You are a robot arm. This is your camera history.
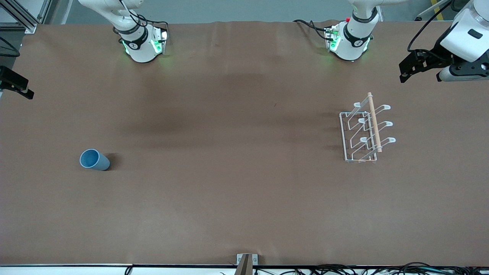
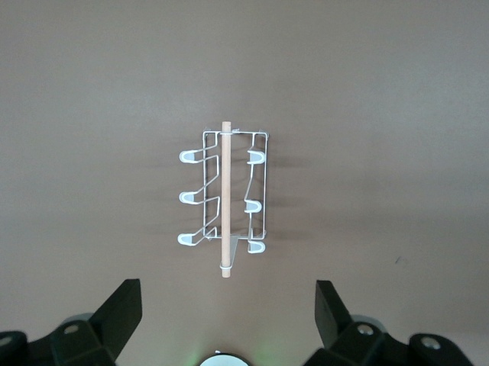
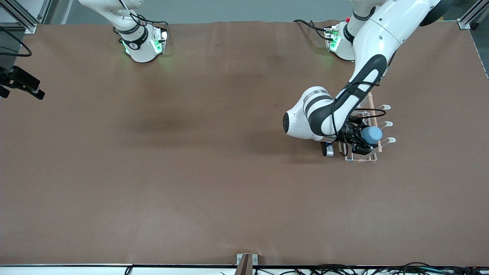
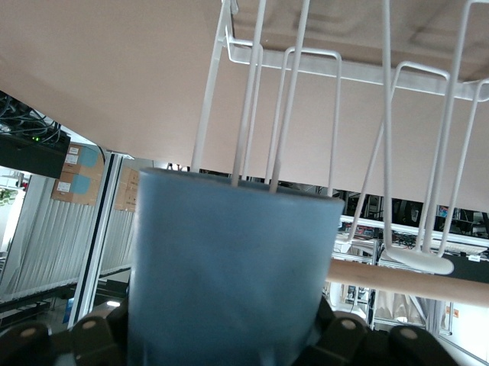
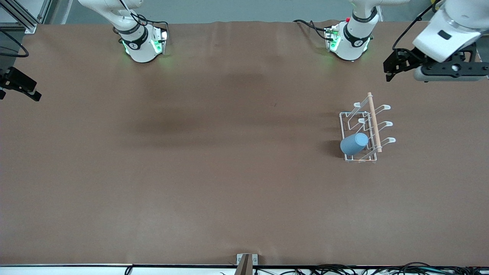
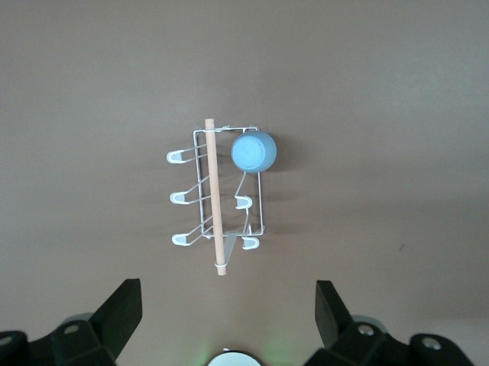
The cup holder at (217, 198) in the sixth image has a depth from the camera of 18.1 inches.
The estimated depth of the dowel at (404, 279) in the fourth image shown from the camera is 6.4 inches.
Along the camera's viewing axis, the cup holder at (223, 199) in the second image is 18.1 inches out.
